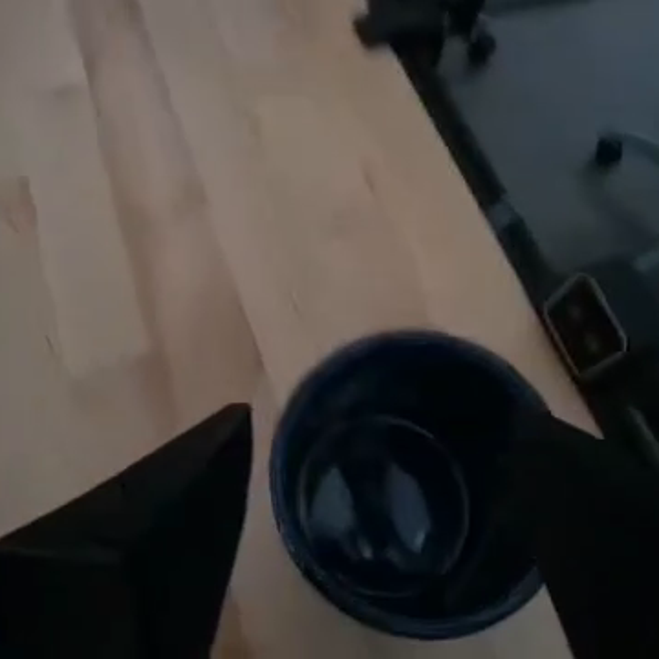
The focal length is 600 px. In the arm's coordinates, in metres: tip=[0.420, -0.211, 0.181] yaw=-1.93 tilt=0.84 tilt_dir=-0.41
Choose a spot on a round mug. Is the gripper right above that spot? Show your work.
Round mug: at (405, 480)
Spot straight below the gripper: (335, 566)
Gap right in the image ≈ 0.033 m
Gap up in the image ≈ 0.039 m
Image right, in the arm's axes = (cos(yaw), sin(yaw)) = (cos(-1.93), sin(-1.93)) = (-0.352, -0.936)
Image up, in the arm's axes = (-sin(yaw), cos(yaw)) = (0.936, -0.352)
Move = gap right * image right + gap up * image up = 0.033 * (-0.352, -0.936) + 0.039 * (0.936, -0.352) = (0.025, -0.045) m
Goal = tip + move = (0.420, -0.211) + (0.025, -0.045) = (0.445, -0.256) m
Distance to move = sqrt(0.025^2 + (-0.045)^2) = 0.051 m
Lined up (within 0.02 m)? 0.051 >= 0.02, so no
